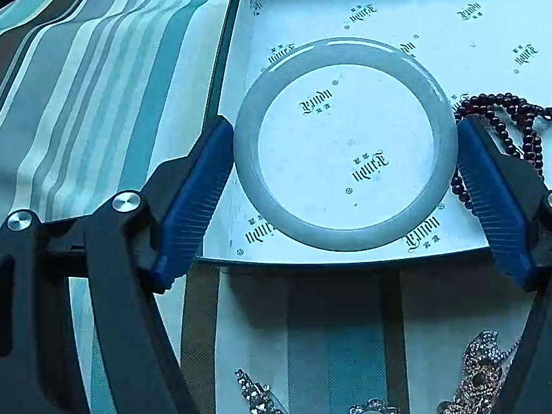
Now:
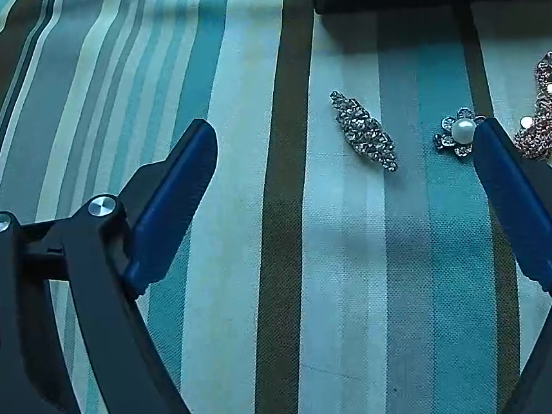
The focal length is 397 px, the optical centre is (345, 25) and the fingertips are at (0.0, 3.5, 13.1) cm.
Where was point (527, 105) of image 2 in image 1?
[448, 391]
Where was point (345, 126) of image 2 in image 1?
[251, 404]
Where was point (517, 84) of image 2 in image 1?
[440, 368]
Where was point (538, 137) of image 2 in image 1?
out of view
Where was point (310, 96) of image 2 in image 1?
[216, 363]
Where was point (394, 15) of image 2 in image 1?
[310, 282]
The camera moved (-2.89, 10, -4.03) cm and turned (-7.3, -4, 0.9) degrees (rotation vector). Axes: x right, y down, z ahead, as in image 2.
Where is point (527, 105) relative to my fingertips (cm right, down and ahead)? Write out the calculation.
Same point in image 1: (448, 391)
Lens distortion: too large to triangulate
Estimated depth ≈ 16.2 cm
Right of the camera ≈ 8.2 cm
Down from the camera ≈ 3.6 cm
Offset = (right, down, depth) - fingertips = (8.2, 3.6, 16.2) - (0.0, 3.5, 13.1) = (8.2, 0.1, 3.1) cm
Between the fingers? no
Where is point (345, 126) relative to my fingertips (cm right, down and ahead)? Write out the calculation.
Same point in image 1: (251, 404)
Lens distortion: too large to triangulate
Estimated depth ≈ 16.5 cm
Right of the camera = (x - centre x) * depth / focal length = (345 - 345) * 16.5 / 397 = 0.0 cm
Down from the camera = (y - centre y) * depth / focal length = (126 - 25) * 16.5 / 397 = 4.2 cm
Offset = (right, down, depth) - fingertips = (0.0, 4.2, 16.5) - (0.0, 3.5, 13.1) = (0.0, 0.7, 3.4) cm
Between the fingers? no
